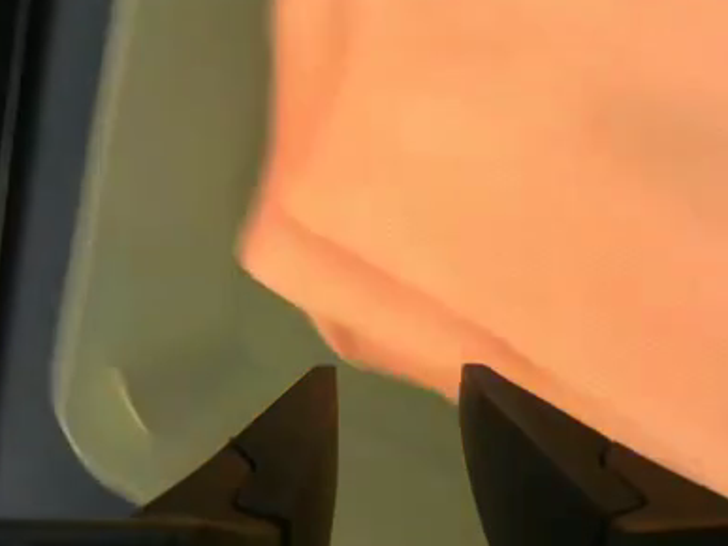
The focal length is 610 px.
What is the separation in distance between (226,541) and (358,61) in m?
0.119

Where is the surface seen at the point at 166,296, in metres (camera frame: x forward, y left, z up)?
(0.164, 0.054, -0.006)

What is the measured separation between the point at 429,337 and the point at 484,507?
60 mm

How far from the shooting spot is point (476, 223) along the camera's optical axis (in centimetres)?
14.2

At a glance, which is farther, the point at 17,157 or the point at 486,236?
the point at 17,157

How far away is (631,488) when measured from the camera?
0.063 m

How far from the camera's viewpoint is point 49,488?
0.250 meters

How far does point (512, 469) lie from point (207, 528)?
0.055 meters

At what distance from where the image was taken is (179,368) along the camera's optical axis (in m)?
0.170

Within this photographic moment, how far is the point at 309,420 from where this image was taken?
0.265 feet

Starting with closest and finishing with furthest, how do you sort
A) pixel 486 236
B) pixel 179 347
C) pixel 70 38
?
1. pixel 486 236
2. pixel 179 347
3. pixel 70 38

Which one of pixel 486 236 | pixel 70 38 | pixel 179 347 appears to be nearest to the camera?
pixel 486 236

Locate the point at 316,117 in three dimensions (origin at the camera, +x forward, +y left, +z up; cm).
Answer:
(14.4, 1.1, 3.6)

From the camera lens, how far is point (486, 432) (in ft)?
0.296

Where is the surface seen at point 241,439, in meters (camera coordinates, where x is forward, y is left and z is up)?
(0.074, 0.015, -0.021)

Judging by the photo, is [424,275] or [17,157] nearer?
[424,275]

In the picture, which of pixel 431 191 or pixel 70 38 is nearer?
pixel 431 191

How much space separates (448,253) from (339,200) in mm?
29

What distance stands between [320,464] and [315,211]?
0.080m

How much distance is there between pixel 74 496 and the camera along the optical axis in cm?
24.4

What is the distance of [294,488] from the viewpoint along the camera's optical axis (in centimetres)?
6.3

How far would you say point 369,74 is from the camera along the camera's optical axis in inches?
5.48
